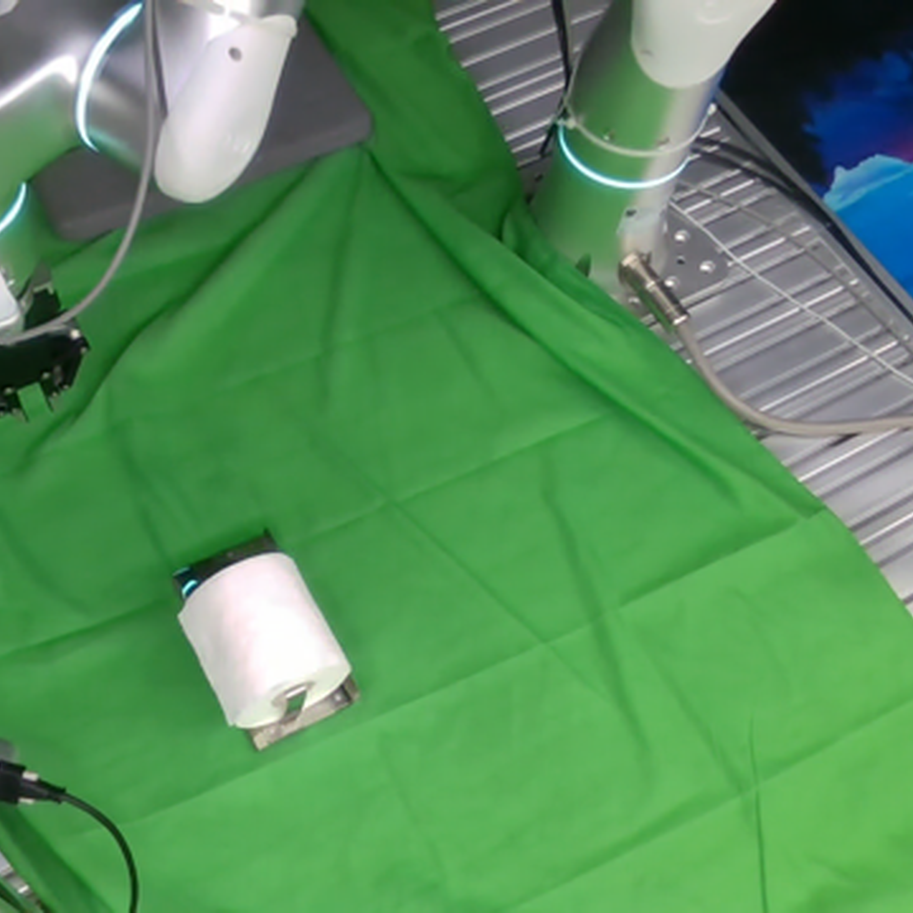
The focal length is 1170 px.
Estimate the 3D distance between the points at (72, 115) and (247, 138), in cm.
10.7
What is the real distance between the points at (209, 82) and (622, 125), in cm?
48.0
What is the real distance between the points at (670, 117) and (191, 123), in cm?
51.0
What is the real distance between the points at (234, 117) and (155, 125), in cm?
4.7
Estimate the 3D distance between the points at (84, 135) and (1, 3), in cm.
8.8
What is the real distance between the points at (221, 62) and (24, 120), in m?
0.123
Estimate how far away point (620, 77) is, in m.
0.983
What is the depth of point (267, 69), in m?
0.700
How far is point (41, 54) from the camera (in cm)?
67.3
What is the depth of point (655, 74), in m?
0.964
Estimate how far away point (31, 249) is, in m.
0.806
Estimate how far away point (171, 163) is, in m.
0.697
